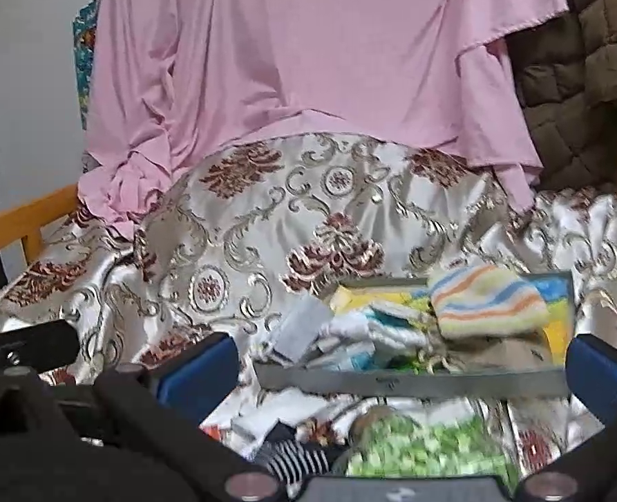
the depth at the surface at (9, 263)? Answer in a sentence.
I'd estimate 1.53 meters.
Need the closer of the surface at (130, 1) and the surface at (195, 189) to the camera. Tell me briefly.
The surface at (195, 189), by the look of it.
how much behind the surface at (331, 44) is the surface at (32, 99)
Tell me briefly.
Estimated 0.23 meters.
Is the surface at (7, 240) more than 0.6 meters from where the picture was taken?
Yes
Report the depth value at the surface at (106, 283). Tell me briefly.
0.70 meters, roughly.
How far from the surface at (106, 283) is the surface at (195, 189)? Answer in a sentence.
I get 0.32 meters.
